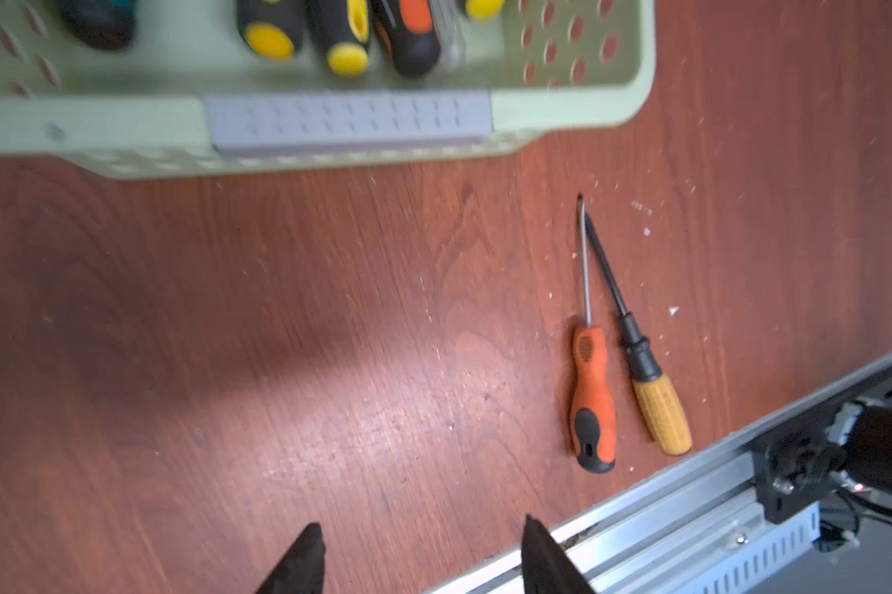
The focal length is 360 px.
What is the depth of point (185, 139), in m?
0.091
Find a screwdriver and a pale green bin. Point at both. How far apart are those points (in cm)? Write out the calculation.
Screwdriver: pixel (655, 391), depth ~ 23.4 cm
Pale green bin: pixel (590, 63), depth ~ 14.4 cm
Gap across the image ~ 16.0 cm
Depth gap = 23.4 - 14.4 = 9.0 cm
Straight-line distance = sqrt(gap across the image**2 + depth gap**2) = sqrt(16.0**2 + 9.0**2) = 18.4 cm
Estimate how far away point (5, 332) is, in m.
0.151
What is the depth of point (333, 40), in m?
0.152
